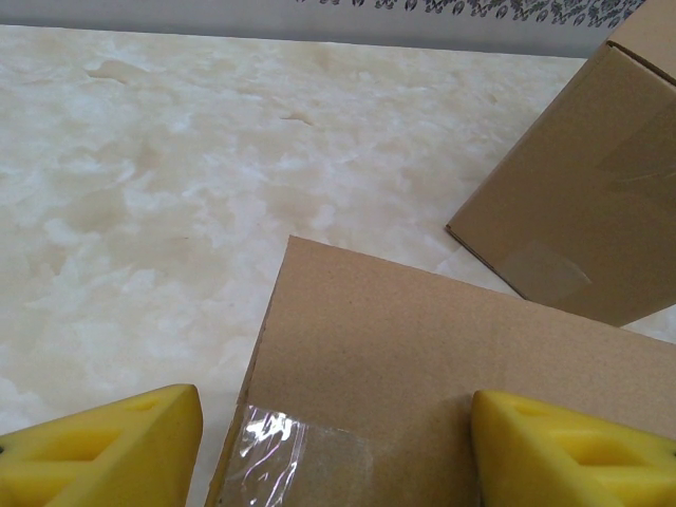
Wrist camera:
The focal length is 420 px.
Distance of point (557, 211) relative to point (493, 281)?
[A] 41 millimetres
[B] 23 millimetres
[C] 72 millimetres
C
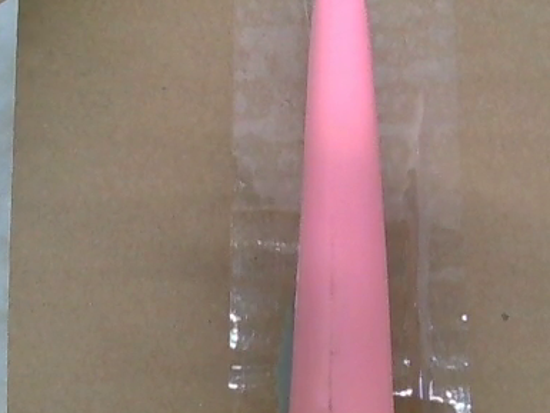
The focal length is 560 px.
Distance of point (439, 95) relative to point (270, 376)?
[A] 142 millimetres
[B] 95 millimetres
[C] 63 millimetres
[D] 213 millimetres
C
